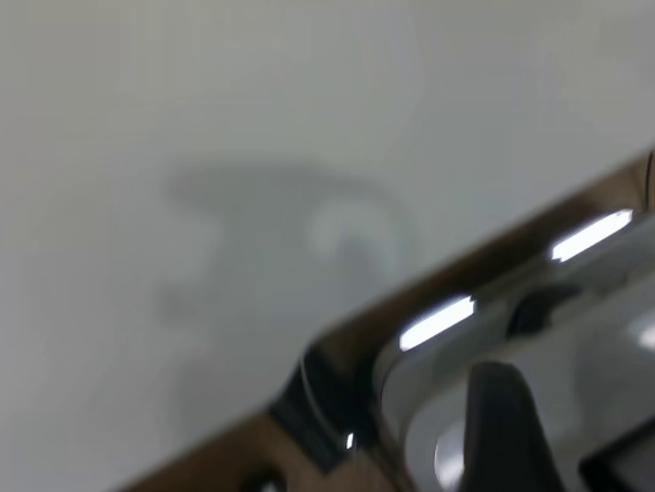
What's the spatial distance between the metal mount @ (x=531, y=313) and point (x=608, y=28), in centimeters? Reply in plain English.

The real-world distance between the metal mount @ (x=531, y=313) and point (x=608, y=28) is approximately 57.1 centimeters.

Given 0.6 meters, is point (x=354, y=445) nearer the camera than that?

No.

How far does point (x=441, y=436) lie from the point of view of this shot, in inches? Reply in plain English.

The depth of point (x=441, y=436) is 32.9 inches.

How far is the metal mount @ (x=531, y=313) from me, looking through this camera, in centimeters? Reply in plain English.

The range from the camera to the metal mount @ (x=531, y=313) is 101.8 centimeters.

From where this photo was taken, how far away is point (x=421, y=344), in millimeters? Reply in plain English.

In camera coordinates, point (x=421, y=344) has a depth of 1099 millimeters.

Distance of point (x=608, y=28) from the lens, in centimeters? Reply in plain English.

Point (x=608, y=28) sits 50.4 centimeters from the camera.

